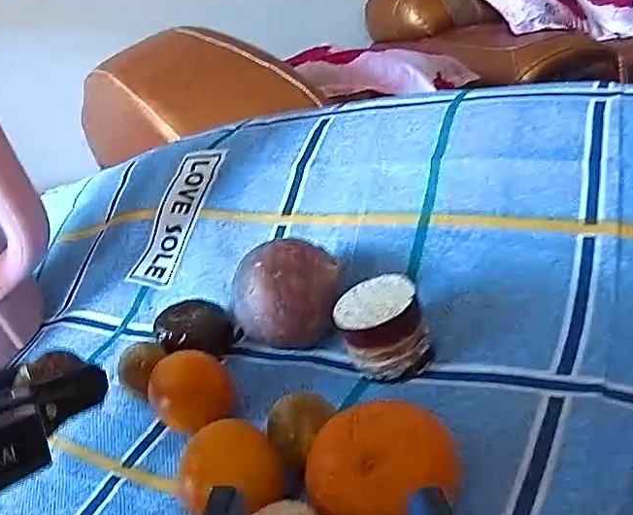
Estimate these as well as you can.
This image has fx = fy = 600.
**Which object lies further away from the lens, the spot at (x=266, y=209) or the round purple fruit at (x=285, y=292)?**
the spot at (x=266, y=209)

**Based on this photo, what's the distance between the round purple fruit at (x=285, y=292) and the spot at (x=388, y=84), in mm? No need to be exact. Write numbers in words.**
one thousand one hundred eighty-three millimetres

**Checking: how far is the spot at (x=612, y=376) from the spot at (x=237, y=377), in mm? No need to be exact. Write numbers in words.**
one hundred fifty-eight millimetres

**Estimate depth: the spot at (x=120, y=34). I need it in mm. No need to be exact. Write numbers in words.**
two thousand fifty-six millimetres

**Distance of the spot at (x=287, y=1) relative to the spot at (x=13, y=39), in mm? No need to be exact. Write numbers in words.**
one thousand seventy-two millimetres

**I want to know how far the spot at (x=13, y=39) is from the camera. I need it in mm. No need to be exact. Write numbers in words.**
one thousand eight hundred ninety-five millimetres

**how far behind the spot at (x=388, y=84), depth-wise, is the spot at (x=287, y=1), in mm? No need to be exact. Write numbers in words.**
nine hundred thirty-one millimetres

